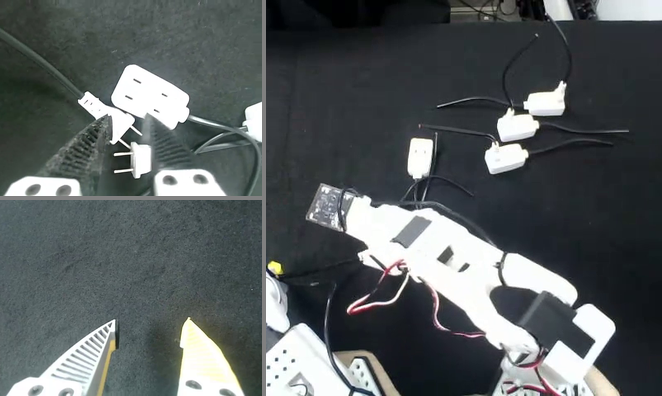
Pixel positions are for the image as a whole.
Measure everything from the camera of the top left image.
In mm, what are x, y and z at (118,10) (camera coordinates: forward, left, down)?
(132, 7, -60)

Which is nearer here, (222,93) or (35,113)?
(35,113)

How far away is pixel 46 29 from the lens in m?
0.12

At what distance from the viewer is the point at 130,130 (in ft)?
0.46

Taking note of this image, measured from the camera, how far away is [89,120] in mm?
135

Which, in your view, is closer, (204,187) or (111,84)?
(204,187)

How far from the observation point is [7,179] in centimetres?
12.9

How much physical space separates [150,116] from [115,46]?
0.183 ft

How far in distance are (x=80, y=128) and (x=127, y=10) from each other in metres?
0.09

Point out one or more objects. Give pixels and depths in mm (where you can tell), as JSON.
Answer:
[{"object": "black cord", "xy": [37, 57]}, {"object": "desk", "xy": [205, 33], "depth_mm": 144}]

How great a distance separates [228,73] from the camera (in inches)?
5.91

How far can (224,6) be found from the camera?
5.70 inches

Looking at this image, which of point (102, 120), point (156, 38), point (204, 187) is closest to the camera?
point (204, 187)

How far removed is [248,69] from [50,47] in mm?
154

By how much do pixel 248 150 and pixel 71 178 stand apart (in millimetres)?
151

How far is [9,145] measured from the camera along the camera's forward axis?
0.13 m

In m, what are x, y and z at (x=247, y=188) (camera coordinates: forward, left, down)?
(0.163, -0.104, 0.082)

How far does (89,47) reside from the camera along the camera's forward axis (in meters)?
0.13
